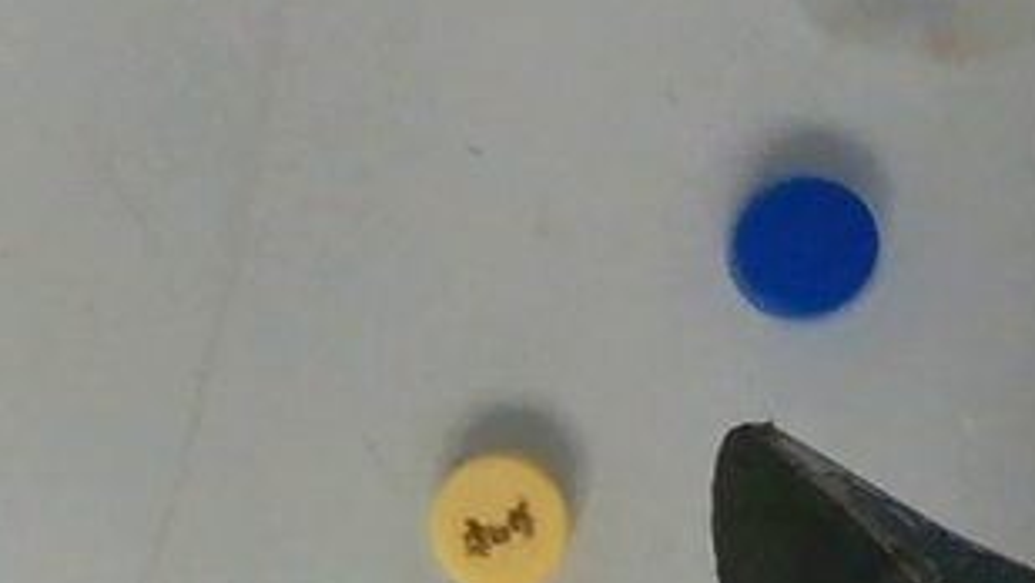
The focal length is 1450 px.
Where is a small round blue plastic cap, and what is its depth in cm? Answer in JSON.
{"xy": [802, 242], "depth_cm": 29.9}
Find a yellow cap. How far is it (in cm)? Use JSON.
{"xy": [497, 504], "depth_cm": 30.1}
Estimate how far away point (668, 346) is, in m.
0.310
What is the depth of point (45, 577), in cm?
32.7
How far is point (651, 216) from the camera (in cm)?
31.3
